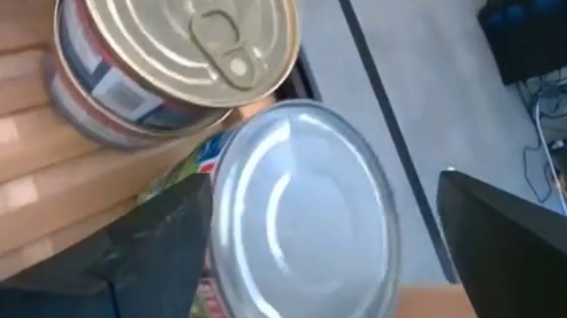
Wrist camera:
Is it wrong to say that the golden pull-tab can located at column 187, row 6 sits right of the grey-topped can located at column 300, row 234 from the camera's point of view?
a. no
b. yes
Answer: b
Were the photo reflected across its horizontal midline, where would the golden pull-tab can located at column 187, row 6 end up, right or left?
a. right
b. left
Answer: b
